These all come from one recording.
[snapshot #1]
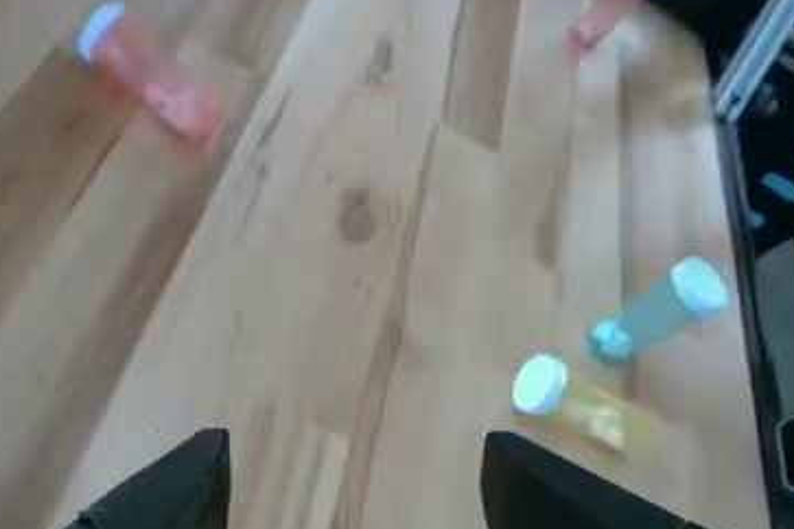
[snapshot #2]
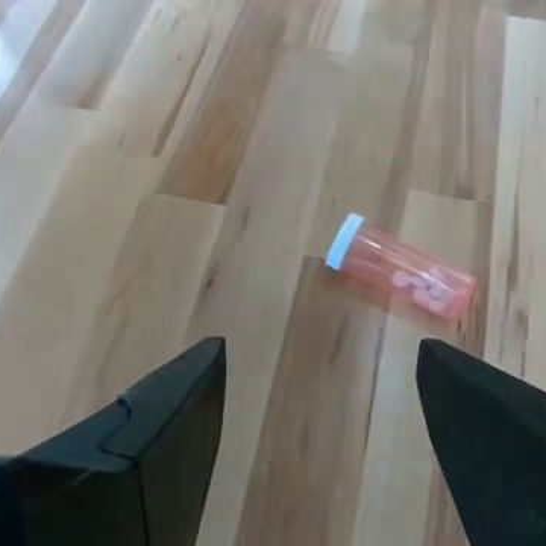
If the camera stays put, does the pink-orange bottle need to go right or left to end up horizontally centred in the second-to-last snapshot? right
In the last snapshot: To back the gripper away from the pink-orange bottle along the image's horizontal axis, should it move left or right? left
